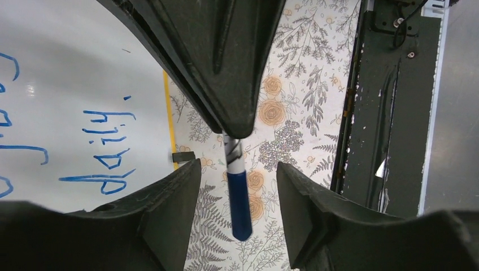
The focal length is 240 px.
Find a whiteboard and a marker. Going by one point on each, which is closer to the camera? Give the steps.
Whiteboard: pixel (85, 143), depth ≈ 25.6 cm
Marker: pixel (242, 226), depth ≈ 13.6 cm
Depths: 13.6 < 25.6
Answer: marker
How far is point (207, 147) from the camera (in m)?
0.37
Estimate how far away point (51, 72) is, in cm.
24.1
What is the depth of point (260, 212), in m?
0.36
